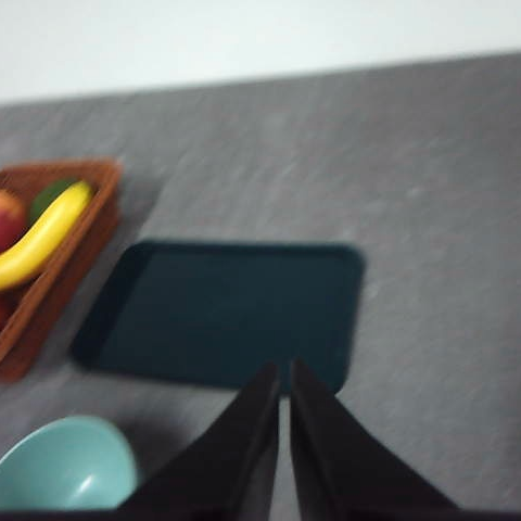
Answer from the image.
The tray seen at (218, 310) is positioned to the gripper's left.
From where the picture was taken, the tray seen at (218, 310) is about 0.46 m away.
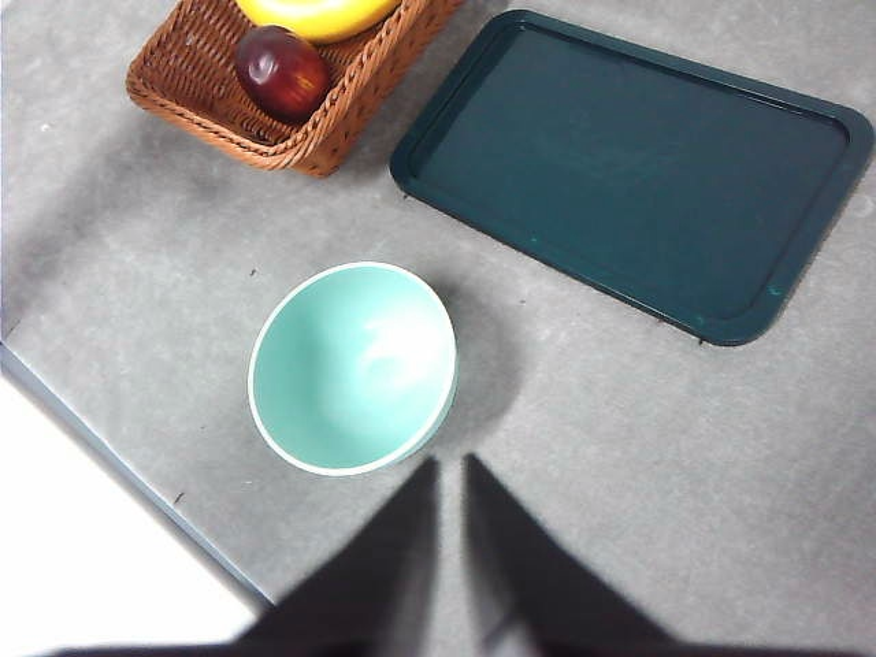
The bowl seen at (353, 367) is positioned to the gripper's left.
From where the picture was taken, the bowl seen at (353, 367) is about 0.39 m away.
